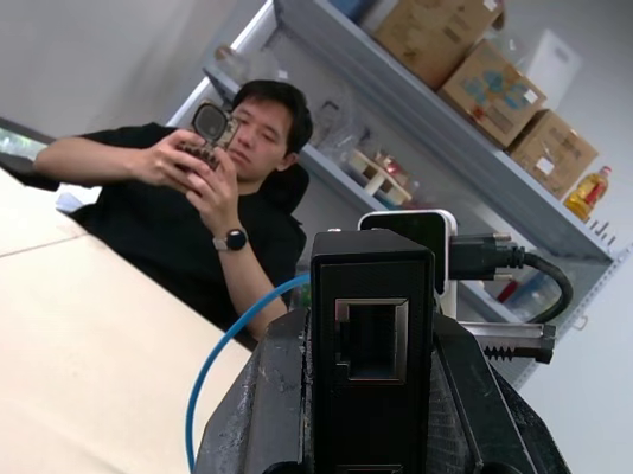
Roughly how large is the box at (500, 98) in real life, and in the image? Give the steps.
Real size ≈ 28.4 cm
Endpoints: (461, 65), (528, 122)
Size in the image = √((528 - 461)² + (122 - 65)²) = 88 px
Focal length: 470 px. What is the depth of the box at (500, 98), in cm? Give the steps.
Distance from the camera = focal length × real size / size in the image = 470 × 28.4 / 88 = 151.7 cm
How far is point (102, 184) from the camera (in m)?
0.86
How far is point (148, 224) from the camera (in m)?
0.95
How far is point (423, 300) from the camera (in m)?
0.08
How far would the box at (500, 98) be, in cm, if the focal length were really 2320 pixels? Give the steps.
Distance from the camera = focal length × real size / size in the image = 2320 × 28.4 / 88 = 748.7 cm
